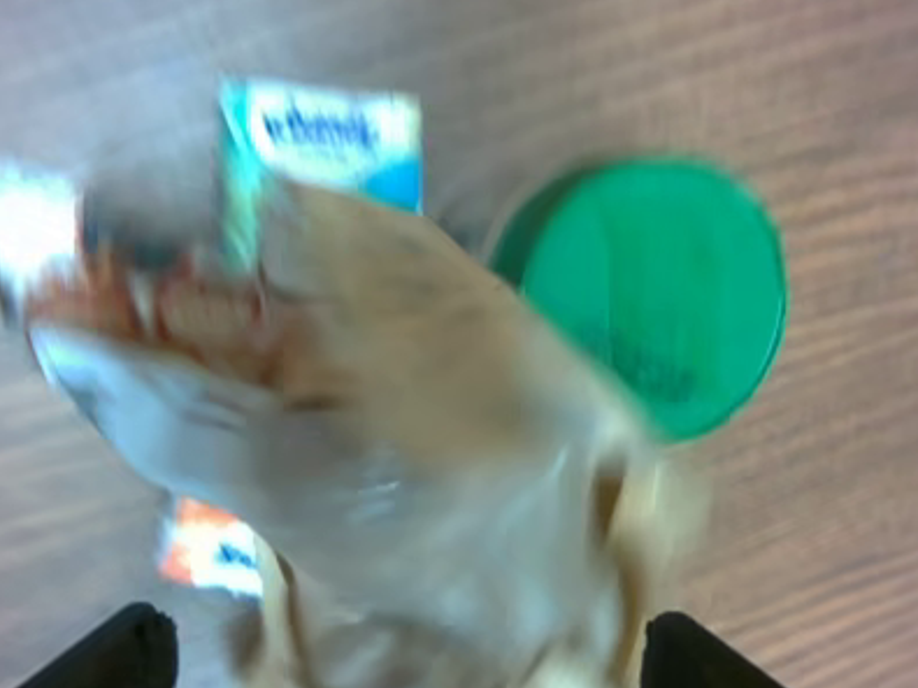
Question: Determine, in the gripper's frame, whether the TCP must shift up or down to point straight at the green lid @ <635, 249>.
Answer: up

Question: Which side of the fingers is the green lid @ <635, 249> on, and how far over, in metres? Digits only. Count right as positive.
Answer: +0.044

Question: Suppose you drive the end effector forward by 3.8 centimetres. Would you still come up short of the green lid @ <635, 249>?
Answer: Yes

